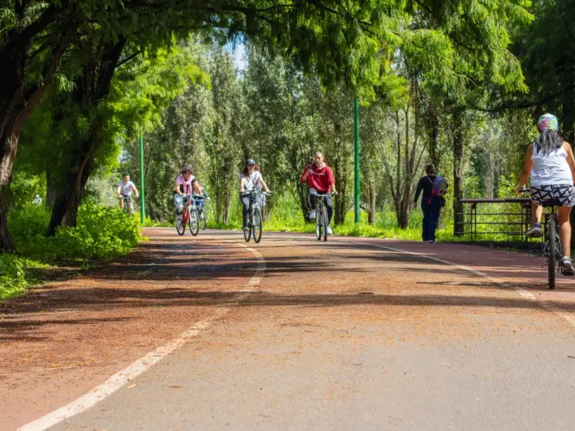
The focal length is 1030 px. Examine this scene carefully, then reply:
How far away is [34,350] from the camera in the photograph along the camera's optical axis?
318 inches

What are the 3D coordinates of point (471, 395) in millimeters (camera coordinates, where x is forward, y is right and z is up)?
(6007, 1076, -1051)

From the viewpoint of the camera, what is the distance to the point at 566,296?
11543 mm

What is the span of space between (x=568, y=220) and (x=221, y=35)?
8.07 m

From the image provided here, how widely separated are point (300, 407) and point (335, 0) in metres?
10.7

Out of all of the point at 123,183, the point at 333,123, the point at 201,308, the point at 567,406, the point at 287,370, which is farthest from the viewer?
the point at 333,123

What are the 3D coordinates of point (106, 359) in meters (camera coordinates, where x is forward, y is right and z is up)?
(7.45, -1.32, -1.05)

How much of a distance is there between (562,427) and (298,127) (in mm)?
42977

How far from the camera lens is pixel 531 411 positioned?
5582 mm

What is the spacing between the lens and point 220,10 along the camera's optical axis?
49.9ft

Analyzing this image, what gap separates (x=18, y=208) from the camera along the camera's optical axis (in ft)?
77.9

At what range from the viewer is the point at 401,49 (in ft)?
62.9

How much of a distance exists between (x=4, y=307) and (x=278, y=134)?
38.1 meters

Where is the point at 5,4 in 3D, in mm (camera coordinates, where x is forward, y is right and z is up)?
(14936, -4106, 3080)

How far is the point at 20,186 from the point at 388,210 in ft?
127

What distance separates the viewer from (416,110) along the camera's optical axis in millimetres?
40813

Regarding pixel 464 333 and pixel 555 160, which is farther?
pixel 555 160

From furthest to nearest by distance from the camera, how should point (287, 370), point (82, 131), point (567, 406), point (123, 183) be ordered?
point (123, 183), point (82, 131), point (287, 370), point (567, 406)

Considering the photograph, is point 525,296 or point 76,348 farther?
point 525,296

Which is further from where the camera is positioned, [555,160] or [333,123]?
[333,123]

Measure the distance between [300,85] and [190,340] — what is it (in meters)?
40.7

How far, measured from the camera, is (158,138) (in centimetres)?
6236

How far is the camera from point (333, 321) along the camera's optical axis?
9214mm
